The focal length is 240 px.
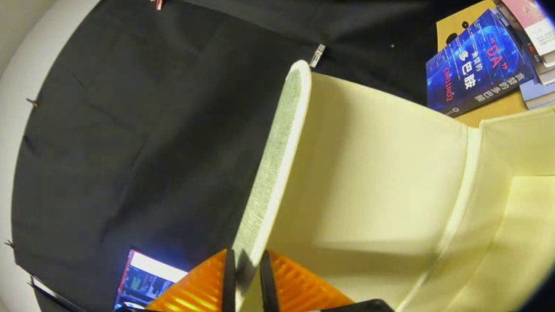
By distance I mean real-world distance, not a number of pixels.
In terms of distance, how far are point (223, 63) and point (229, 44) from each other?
109mm

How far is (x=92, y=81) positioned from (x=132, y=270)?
89.7cm

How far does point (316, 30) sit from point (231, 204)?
2.643 feet

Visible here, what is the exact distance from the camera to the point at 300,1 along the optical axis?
2.276 ft

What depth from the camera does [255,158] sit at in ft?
2.655

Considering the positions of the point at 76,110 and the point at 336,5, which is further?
the point at 76,110

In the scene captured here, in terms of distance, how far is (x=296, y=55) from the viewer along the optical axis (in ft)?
2.774

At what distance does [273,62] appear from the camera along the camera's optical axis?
83.9 centimetres

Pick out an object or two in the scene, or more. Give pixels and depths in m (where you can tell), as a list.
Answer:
- screen [142,282]: 0.574 m
- storage box lid [276,166]

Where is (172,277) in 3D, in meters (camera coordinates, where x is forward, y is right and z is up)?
(0.595, -0.312, -0.436)

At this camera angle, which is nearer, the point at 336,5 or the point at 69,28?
the point at 336,5

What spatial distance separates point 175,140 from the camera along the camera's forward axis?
780mm

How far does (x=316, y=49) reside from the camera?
85.0 cm

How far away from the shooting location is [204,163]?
0.793 meters

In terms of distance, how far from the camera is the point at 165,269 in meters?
0.596

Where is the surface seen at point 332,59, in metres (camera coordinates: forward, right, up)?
(0.854, 0.228, 0.432)

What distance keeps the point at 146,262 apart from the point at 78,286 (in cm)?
63.7
